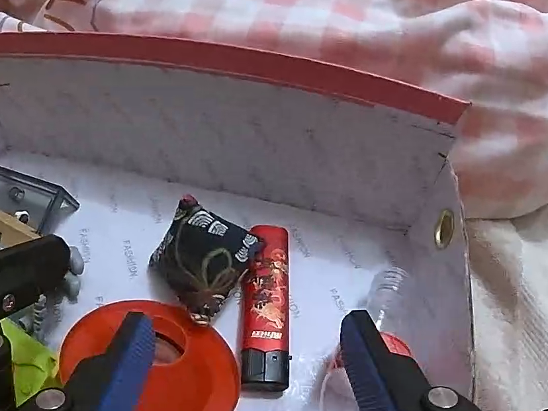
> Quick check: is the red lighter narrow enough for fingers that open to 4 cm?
yes
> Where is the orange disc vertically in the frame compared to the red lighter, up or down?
down
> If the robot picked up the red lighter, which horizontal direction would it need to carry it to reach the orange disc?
left
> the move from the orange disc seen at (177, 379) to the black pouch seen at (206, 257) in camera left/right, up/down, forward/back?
right by 0.9 cm, then up by 4.2 cm, then forward by 2.5 cm
